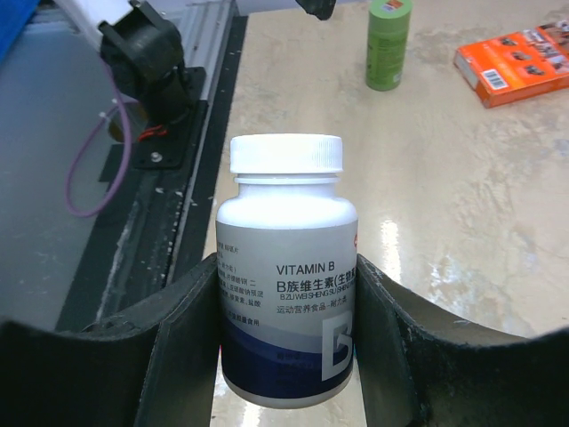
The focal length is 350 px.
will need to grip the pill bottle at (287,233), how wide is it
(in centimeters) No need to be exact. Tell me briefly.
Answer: Edge to edge, the pill bottle at (287,233) spans 4 cm.
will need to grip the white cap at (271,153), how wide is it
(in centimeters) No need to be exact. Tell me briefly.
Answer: Edge to edge, the white cap at (271,153) spans 1 cm.
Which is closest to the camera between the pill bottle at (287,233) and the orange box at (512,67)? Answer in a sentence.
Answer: Comparing the pill bottle at (287,233) and the orange box at (512,67), the smaller distance from the camera belongs to the pill bottle.
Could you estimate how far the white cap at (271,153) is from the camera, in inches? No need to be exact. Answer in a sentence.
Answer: The z-distance from the camera to the white cap at (271,153) is 4 in.
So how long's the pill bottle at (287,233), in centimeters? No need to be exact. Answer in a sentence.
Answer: In the real world, the longest dimension of the pill bottle at (287,233) is about 9 cm.
